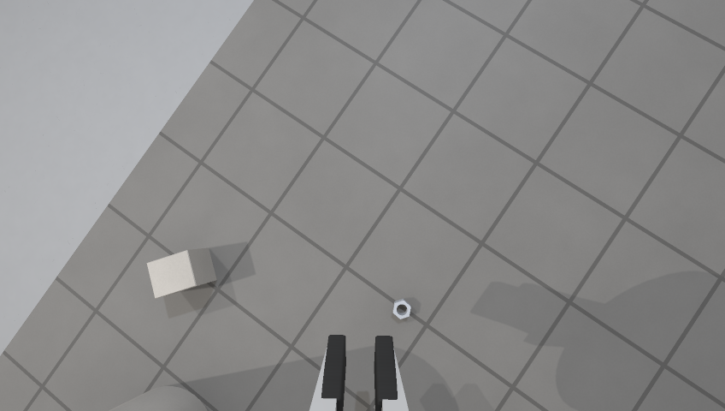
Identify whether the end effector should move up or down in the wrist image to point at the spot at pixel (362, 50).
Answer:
up
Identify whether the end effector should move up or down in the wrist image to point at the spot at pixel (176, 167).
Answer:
up
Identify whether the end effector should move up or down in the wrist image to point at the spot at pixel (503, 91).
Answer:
up
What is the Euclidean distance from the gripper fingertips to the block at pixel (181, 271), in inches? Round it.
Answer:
5
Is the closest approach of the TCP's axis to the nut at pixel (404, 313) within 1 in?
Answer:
nope
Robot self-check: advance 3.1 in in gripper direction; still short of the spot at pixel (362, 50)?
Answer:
yep
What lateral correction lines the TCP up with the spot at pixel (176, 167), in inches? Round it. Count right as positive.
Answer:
-5
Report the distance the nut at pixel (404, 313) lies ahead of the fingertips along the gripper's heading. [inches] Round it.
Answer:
2
